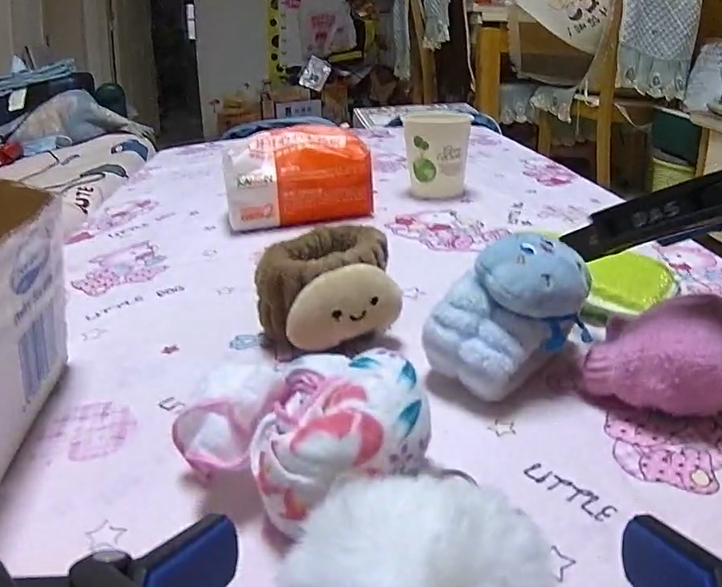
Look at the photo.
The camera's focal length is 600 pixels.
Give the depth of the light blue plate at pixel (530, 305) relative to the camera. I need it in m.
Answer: not in view
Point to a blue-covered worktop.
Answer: not in frame
